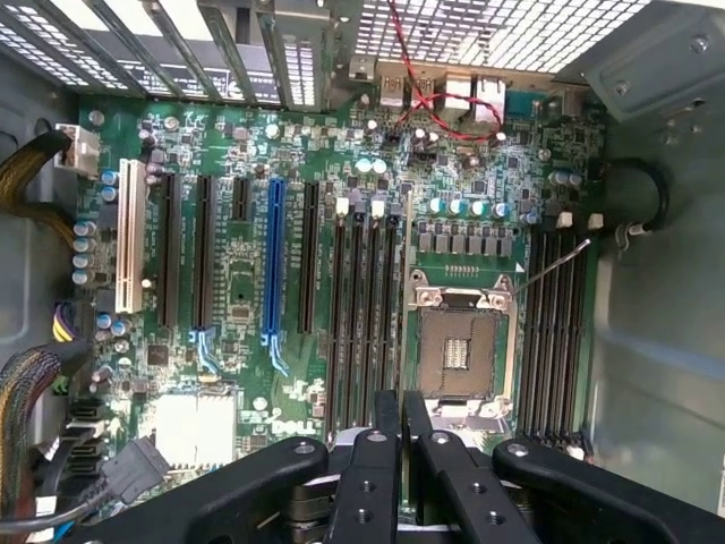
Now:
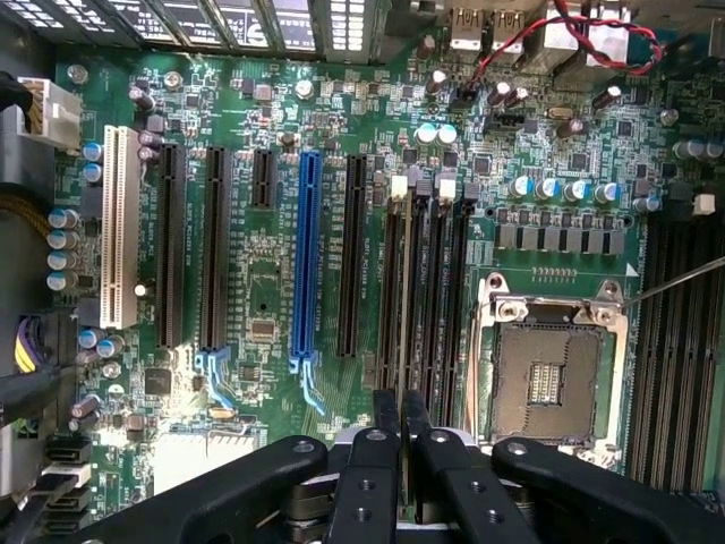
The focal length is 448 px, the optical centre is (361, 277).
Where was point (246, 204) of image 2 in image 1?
[227, 218]
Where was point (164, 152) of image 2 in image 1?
[165, 179]
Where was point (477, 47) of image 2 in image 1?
[399, 103]
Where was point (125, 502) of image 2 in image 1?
[131, 451]
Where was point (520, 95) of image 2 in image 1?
[432, 138]
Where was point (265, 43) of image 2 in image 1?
[242, 96]
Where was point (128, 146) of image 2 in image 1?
[138, 174]
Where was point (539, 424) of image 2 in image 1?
[452, 384]
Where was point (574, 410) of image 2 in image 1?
[478, 374]
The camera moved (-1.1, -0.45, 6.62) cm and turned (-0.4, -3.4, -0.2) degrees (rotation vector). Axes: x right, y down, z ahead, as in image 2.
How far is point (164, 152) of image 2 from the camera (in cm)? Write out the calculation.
Same point in image 1: (165, 179)
Lens distortion: small
With the camera's turn undone = (165, 179) rotated by (0.4, 3.4, 0.2) degrees = (196, 177)
Parallax in x = 196 − 164 = 32 px
Pixels from centre = 196 − 361 = -165 px
Depth = (focal length × move right − pixels from centre × move ahead) / parallax = (448 × (-1.1) − (-165) × 6.62) / 32 = (-492.8 − (-1092.3)) / 32 = 599.5 / 32 = 18.7 cm
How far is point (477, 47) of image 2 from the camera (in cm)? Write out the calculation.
Same point in image 1: (399, 103)
Lens distortion: small
With the camera's turn undone = (399, 103) rotated by (0.4, 3.4, 0.2) degrees = (427, 98)
Parallax in y = 98 − 47 = 51 px
Pixels from centre = 98 − 277 = -179 px
Depth = (focal length × move down − pixels from centre × move ahead) / parallax = (448 × (-0.45) − (-179) × 6.62) / 51 = (-201.6 − (-1184.98)) / 51 = 983.38 / 51 = 19.3 cm
